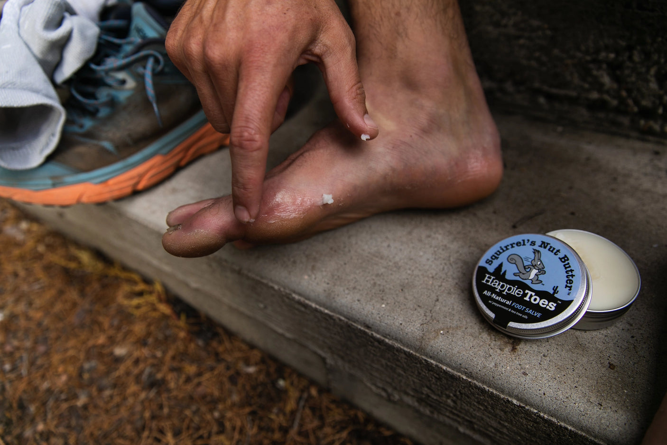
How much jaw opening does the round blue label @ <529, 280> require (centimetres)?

6.5 centimetres

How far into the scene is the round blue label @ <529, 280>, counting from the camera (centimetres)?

28.1 centimetres

